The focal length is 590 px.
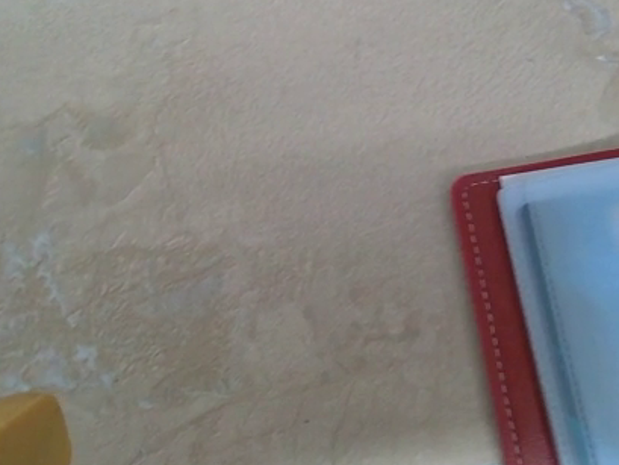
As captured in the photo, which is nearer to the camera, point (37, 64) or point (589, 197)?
point (589, 197)

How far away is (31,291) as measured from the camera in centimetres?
16.4

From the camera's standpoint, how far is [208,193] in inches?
6.46

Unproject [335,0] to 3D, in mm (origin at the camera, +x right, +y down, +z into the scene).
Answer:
(8, -67, 168)

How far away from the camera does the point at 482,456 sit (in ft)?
0.500

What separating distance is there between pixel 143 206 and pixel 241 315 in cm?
4.0

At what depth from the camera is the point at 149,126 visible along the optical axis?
0.549 ft

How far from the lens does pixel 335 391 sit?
0.157 m

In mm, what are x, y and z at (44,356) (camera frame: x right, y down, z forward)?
(-70, 33, 162)

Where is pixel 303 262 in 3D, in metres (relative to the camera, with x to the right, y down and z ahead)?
(-0.001, 0.008, 0.161)

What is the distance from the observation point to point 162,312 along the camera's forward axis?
0.162 metres

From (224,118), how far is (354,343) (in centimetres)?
7.1

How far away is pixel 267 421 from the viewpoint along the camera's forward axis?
0.157m

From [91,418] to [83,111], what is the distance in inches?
3.29

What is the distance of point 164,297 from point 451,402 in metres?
0.081

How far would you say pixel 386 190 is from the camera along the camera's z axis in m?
0.161

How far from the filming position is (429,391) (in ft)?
0.508

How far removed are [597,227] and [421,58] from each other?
0.066 m

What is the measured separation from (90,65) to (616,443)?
0.172 metres
